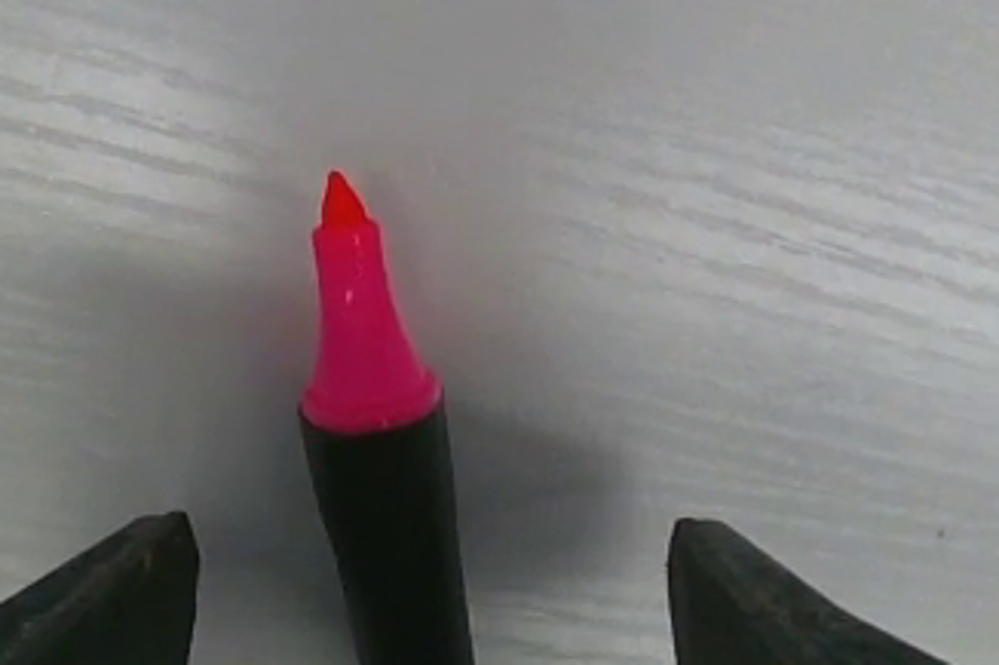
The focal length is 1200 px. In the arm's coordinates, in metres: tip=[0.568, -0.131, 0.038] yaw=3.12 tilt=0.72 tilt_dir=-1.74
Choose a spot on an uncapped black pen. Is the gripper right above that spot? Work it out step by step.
Uncapped black pen: at (399, 614)
Going straight down, the gripper lands at: (430, 536)
Error right in the image ≈ -0.005 m
Error up in the image ≈ -0.008 m
Image right, in the arm's axes = (cos(yaw), sin(yaw)) = (cos(3.12), sin(3.12)) = (-1.000, 0.022)
Image up, in the arm's axes = (-sin(yaw), cos(yaw)) = (-0.022, -1.000)
Move = error right * image right + error up * image up = -0.005 * (-1.000, 0.022) + (-0.008) * (-0.022, -1.000) = (0.005, 0.008) m
Goal = tip + move = (0.568, -0.131) + (0.005, 0.008) = (0.573, -0.123) m
Distance to move = sqrt(0.005^2 + 0.008^2) = 0.009 m
Lined up (within 0.02 m)? 0.009 < 0.02, so yes
